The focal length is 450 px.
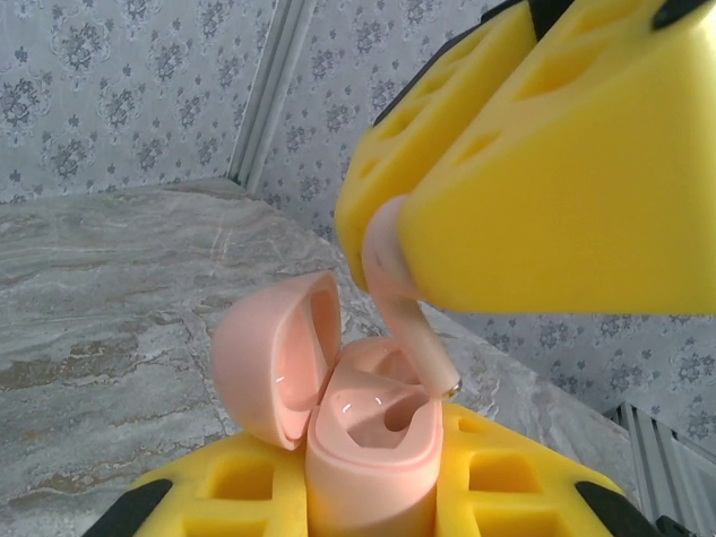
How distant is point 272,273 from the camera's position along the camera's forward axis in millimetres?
557

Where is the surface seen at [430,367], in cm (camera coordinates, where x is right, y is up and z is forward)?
(1.1, -1.6, 7.0)

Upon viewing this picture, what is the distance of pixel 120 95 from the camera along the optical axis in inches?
21.36

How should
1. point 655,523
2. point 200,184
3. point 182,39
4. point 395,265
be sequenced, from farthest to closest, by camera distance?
point 200,184, point 182,39, point 655,523, point 395,265

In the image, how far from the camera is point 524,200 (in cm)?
5.1

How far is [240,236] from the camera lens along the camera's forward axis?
60.2 cm

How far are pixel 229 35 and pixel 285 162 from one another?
22.0 cm

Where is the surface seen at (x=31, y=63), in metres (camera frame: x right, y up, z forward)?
(-0.326, 0.204, 0.443)

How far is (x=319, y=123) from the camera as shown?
29.23 inches

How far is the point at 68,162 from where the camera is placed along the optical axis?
0.529 meters

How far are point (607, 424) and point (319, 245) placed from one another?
466 mm

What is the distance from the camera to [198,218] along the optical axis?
0.598 metres

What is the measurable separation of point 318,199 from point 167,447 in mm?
535

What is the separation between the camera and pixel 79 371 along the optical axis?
33.4 centimetres

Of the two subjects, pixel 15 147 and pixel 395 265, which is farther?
pixel 15 147

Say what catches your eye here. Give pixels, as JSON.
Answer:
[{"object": "salmon-pink case", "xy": [370, 449]}]

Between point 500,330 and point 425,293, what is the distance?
682 millimetres
